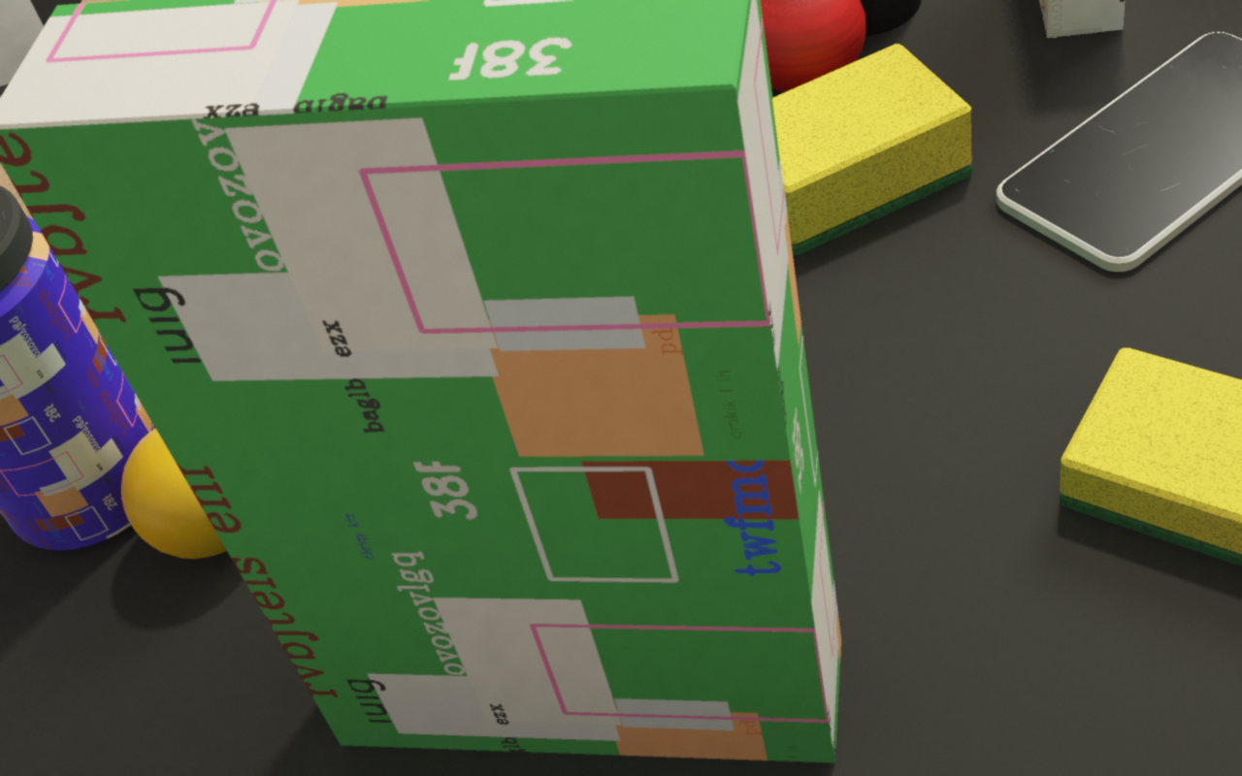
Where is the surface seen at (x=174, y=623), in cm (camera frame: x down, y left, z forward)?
(9.4, 17.8, 64.1)

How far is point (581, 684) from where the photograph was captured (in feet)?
1.75

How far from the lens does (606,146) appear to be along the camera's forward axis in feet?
1.18

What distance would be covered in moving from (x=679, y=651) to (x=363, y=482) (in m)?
0.12

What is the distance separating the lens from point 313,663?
0.55 m

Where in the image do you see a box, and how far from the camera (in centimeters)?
(465, 350), 41.6 centimeters

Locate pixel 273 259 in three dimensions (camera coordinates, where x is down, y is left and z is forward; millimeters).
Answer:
(-32, 86, 400)

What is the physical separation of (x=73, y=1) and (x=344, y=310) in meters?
1.89

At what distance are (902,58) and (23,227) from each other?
1.277 ft

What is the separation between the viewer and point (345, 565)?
1.638 ft

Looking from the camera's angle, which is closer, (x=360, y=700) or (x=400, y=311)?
(x=400, y=311)

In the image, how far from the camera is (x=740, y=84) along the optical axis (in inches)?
13.74

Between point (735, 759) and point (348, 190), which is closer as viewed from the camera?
point (348, 190)

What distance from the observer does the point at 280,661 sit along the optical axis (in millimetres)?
620

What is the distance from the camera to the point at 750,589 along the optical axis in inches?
18.88

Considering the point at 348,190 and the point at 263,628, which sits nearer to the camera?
the point at 348,190

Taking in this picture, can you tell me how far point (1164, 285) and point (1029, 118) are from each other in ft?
0.41

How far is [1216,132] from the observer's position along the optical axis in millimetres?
717
